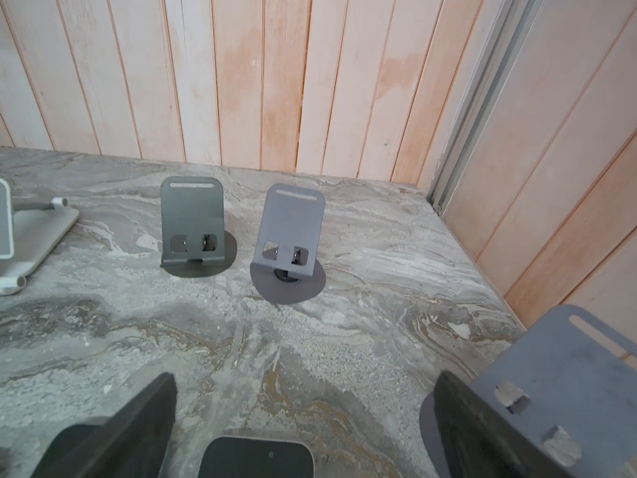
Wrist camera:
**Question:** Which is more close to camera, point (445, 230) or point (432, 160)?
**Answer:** point (445, 230)

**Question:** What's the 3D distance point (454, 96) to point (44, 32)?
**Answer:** about 0.631 m

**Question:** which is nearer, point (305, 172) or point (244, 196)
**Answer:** point (244, 196)

